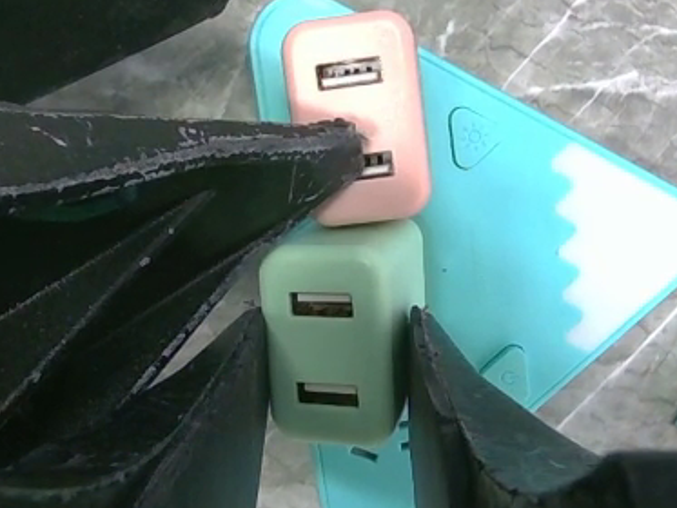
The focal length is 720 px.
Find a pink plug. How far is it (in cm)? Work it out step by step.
Location: (353, 118)
Edges: (345, 18), (368, 221)
Size in the image = sqrt((368 - 345)^2 + (221 - 18)^2) = 204 px
Real size ≈ 3.9 cm
Distance = focal length * real size / size in the image = 720 * 3.9 / 204 = 13.8 cm
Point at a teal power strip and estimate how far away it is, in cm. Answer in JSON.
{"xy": [569, 218], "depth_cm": 19.1}
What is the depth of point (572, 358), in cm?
19.8
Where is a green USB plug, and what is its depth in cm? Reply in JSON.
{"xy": [340, 327], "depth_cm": 13.5}
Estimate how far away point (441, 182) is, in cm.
19.1
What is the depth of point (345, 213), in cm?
14.1
